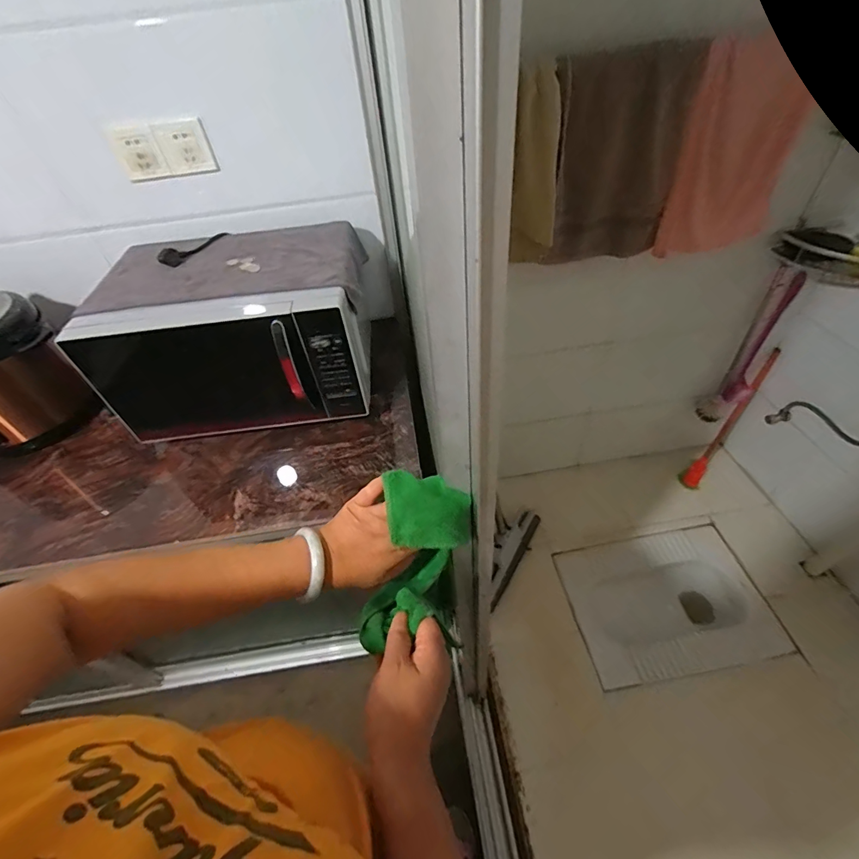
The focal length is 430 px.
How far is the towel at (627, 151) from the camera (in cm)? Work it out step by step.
Edges: (635, 45), (620, 257)
Real span ≈ 41.4 cm
Apparent span = √((635 − 620)² + (257 − 45)²) = 213 px
Distance = focal length × real span ÷ apparent span = 430 × 41.4 ÷ 213 = 83.6 cm
